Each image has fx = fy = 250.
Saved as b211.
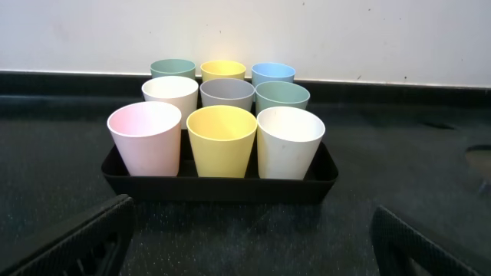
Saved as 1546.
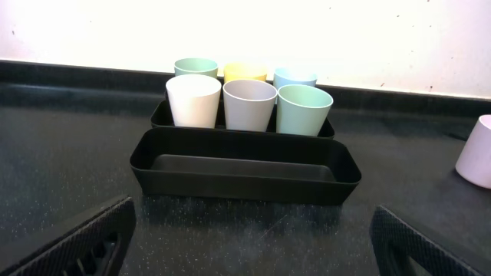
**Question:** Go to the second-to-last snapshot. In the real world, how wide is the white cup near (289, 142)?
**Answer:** Something like 2.6 inches.

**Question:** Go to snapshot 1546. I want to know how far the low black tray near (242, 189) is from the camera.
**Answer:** Looks like 10.8 inches.

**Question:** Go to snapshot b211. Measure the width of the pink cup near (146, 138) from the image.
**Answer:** It measures about 2.7 inches.

